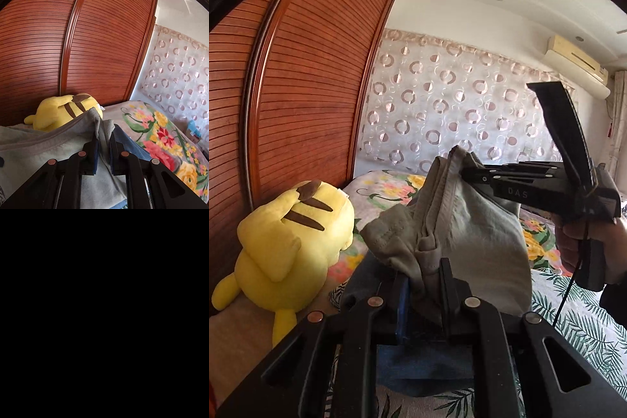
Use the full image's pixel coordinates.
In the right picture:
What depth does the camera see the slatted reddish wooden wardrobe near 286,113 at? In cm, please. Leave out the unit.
45

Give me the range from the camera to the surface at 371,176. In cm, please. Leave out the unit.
112

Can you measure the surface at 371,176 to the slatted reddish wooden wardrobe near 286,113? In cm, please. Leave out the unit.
69

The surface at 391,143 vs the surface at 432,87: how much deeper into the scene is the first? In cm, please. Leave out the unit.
28

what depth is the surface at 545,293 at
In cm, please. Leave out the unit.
27

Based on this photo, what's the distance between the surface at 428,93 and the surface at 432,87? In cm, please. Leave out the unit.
7

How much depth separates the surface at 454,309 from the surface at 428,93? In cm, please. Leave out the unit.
157

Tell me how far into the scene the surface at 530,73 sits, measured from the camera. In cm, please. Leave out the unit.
137

